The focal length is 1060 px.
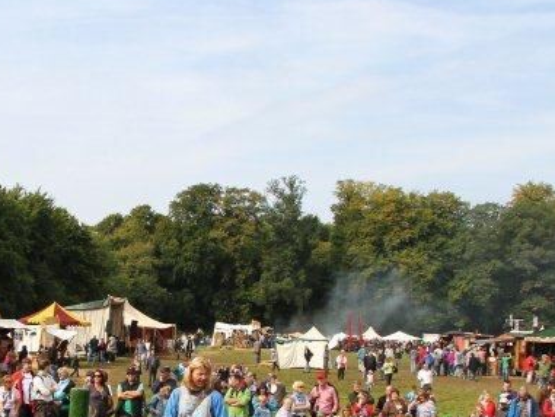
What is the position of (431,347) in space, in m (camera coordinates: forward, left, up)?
(53.47, -7.69, -7.01)

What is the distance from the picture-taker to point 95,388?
2012cm

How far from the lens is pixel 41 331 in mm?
43188

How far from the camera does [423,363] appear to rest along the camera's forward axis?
48142mm

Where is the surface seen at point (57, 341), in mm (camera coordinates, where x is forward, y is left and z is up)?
(44004, 9342, -5643)

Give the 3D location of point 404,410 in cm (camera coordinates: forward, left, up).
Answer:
(2141, -256, -409)

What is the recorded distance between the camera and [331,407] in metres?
21.2

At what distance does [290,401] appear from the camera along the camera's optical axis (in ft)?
70.2

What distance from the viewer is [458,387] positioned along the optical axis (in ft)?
141

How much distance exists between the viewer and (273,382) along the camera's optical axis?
74.8 feet

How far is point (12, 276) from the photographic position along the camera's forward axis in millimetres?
75236

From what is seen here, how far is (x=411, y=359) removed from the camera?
52.6 m
